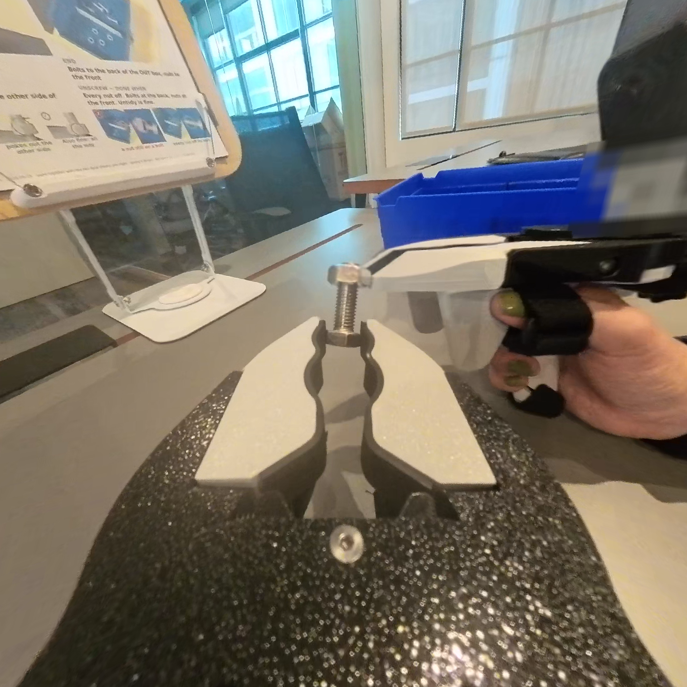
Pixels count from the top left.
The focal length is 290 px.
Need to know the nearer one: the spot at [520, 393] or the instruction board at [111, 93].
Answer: The spot at [520, 393].
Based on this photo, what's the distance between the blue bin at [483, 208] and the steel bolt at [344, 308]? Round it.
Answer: 11 in.
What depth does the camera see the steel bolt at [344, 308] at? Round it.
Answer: 5 in.
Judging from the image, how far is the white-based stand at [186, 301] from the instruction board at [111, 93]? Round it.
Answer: 9 in.
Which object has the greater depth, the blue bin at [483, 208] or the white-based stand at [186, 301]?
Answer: The white-based stand.
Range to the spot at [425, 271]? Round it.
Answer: 5 in.
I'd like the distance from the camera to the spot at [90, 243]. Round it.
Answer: 126 in.
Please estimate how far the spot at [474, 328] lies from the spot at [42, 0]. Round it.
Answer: 20 in.
